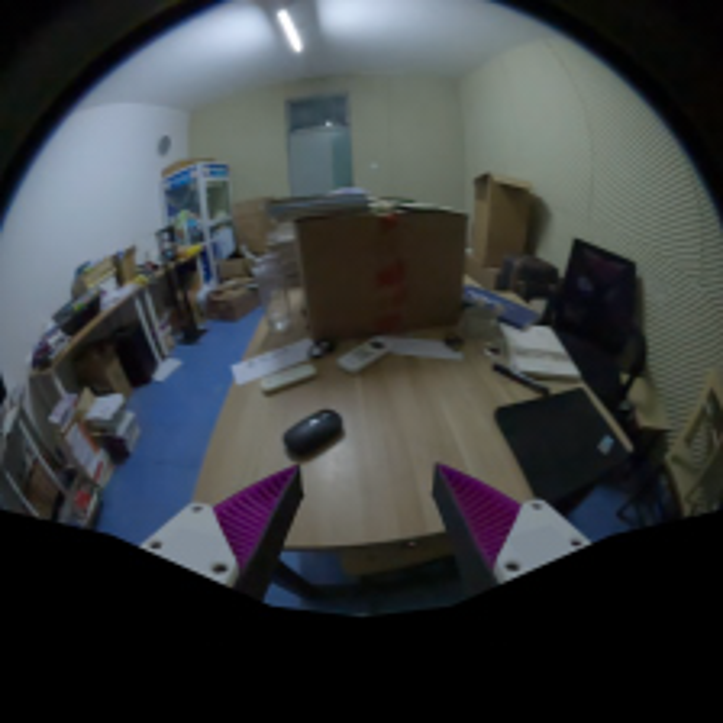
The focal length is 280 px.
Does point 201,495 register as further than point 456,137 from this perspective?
No

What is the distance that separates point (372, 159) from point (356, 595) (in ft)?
13.476

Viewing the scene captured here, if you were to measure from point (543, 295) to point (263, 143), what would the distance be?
3.732 meters

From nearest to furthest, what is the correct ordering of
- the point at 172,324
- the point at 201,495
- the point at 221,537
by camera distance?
the point at 221,537
the point at 201,495
the point at 172,324

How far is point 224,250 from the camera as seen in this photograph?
3.086 meters

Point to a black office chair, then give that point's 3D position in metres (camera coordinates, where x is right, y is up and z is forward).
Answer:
(592, 324), at (1.229, 0.195, 1.114)

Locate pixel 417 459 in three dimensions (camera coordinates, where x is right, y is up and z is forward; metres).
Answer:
(0.083, -0.147, 0.397)

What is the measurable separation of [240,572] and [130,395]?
244.1 cm

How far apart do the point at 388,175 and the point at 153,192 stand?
301.2 centimetres

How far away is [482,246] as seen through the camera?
81.16 inches

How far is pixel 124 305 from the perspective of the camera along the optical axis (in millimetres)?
1902

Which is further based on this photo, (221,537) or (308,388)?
(308,388)

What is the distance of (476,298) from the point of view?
0.830 meters

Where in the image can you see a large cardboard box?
(379, 269)

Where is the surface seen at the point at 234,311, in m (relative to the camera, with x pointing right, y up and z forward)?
(-1.254, 0.484, 2.542)

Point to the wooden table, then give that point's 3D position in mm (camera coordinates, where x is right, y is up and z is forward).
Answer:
(388,437), at (43, -122, 439)

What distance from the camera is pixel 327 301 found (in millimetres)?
638

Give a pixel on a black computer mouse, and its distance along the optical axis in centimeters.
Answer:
(311, 430), 42.1 centimeters

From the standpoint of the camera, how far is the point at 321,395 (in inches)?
21.16

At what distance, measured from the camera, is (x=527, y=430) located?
40.8 cm

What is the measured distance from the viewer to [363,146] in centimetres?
287.9
